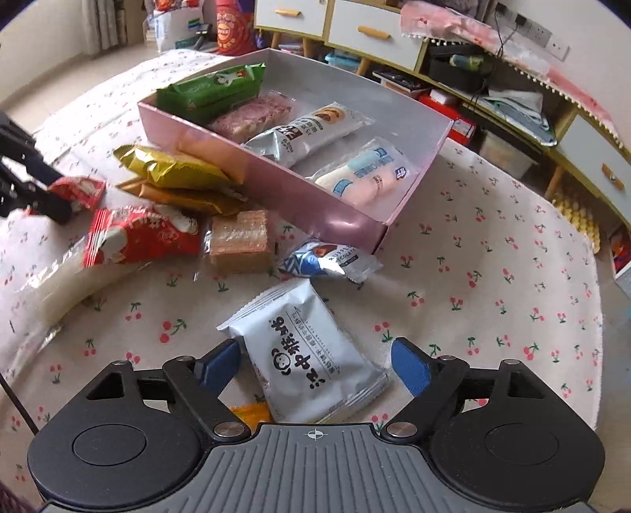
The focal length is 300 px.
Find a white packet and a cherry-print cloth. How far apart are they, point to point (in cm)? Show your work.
White packet: pixel (314, 376), depth ≈ 14.4 cm
Cherry-print cloth: pixel (485, 276), depth ≈ 20.8 cm
Gap in the image plane ≈ 14.5 cm
Depth gap = 20.8 - 14.4 = 6.4 cm
Total distance = √(gap in the image plane² + depth gap²) = √(14.5² + 6.4²) = 15.8 cm
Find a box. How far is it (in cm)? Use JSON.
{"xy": [413, 127], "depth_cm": 28.6}
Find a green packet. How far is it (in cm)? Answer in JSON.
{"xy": [207, 97], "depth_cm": 21.0}
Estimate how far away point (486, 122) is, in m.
0.781
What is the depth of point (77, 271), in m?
0.142
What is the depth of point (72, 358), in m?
0.132
